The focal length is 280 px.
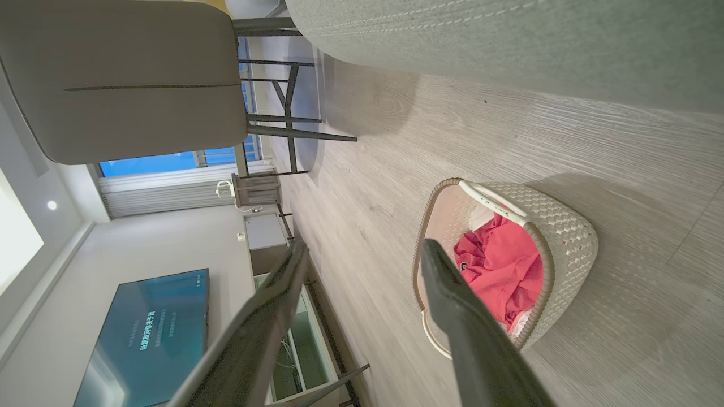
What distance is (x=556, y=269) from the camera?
29.0 centimetres

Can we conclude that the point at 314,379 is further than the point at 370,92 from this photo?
Yes

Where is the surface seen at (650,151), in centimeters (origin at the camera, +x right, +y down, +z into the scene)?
(33.2, -5.6, 30.7)

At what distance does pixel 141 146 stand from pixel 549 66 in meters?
0.990

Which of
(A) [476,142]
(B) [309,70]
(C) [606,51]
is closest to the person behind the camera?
(C) [606,51]

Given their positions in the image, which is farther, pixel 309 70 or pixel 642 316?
pixel 309 70

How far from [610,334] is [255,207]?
3081mm

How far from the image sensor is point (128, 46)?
685 mm

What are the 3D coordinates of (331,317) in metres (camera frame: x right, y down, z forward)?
(-0.203, 0.811, 1.911)

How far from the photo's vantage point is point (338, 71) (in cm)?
117.6

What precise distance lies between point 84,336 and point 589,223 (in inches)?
119.69

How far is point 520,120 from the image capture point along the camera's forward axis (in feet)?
1.482

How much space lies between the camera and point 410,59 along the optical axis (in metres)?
0.241

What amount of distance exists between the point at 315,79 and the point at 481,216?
4.281ft

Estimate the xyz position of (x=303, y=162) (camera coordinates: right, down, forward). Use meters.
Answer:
(-0.424, -0.278, 2.049)

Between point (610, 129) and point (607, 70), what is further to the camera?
point (610, 129)

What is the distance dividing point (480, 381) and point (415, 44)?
215 mm

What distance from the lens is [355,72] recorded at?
1.013m

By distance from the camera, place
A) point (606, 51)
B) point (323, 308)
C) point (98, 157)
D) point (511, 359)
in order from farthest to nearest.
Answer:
1. point (323, 308)
2. point (98, 157)
3. point (606, 51)
4. point (511, 359)

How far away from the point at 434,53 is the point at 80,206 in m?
4.401

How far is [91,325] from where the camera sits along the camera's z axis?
6.775 ft

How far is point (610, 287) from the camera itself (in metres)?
0.361

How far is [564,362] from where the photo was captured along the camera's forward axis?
0.428 m
